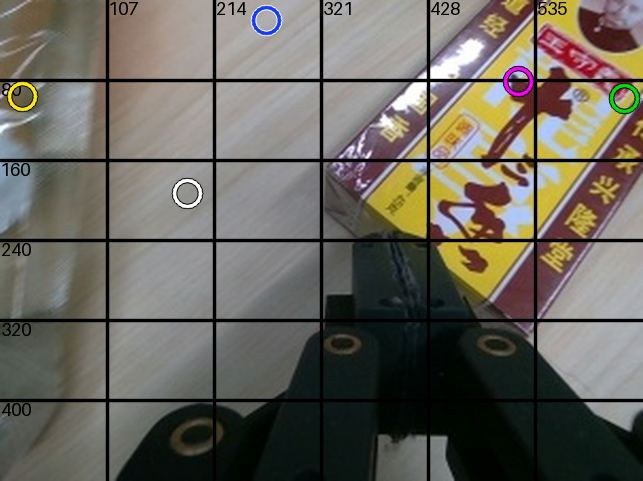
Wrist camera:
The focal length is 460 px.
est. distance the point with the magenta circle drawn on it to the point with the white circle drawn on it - 9.7 cm
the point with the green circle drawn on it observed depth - 11.9 cm
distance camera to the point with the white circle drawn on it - 13.4 cm
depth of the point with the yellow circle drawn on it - 11.0 cm
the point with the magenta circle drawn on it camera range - 12.1 cm
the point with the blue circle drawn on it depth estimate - 15.3 cm
